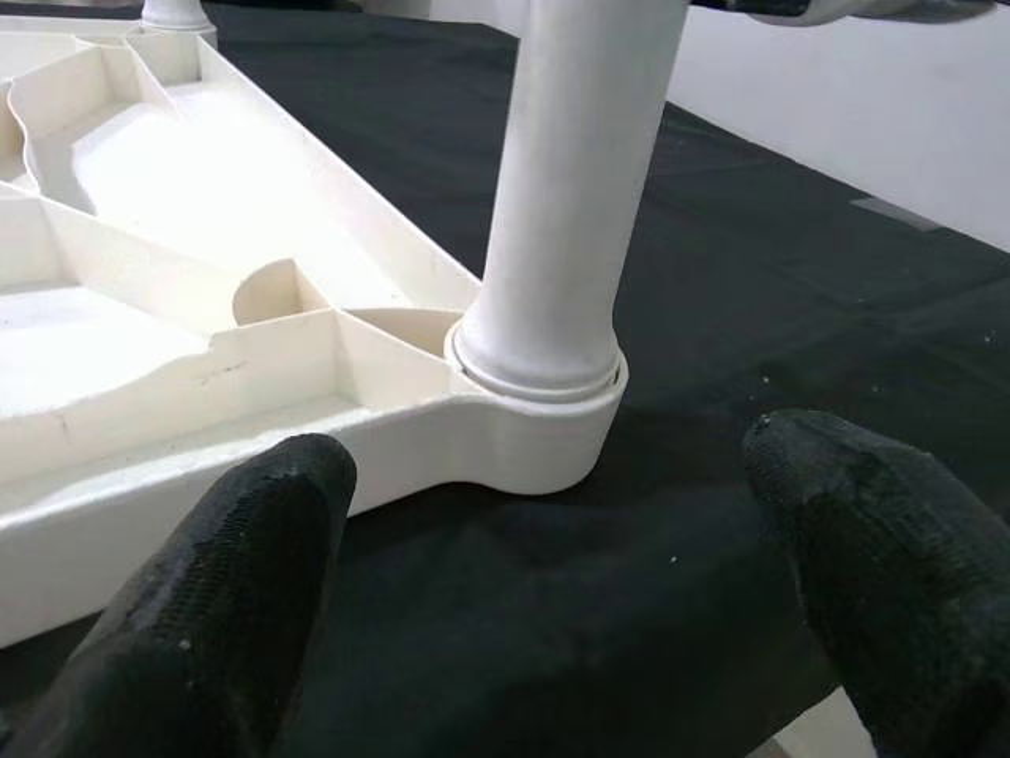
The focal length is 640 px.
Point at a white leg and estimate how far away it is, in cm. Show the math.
Pixel: (534, 338)
Opposite edges: (499, 179), (636, 205)
Span in the image = sqrt((636 - 499)**2 + (205 - 179)**2) = 139 px
Physical span ~ 3.6 cm
Depth = focal length * physical span / span in the image = 640 * 3.6 / 139 = 16.6 cm
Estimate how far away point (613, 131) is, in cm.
15.0
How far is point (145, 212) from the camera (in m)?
0.317
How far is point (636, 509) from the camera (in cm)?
21.6
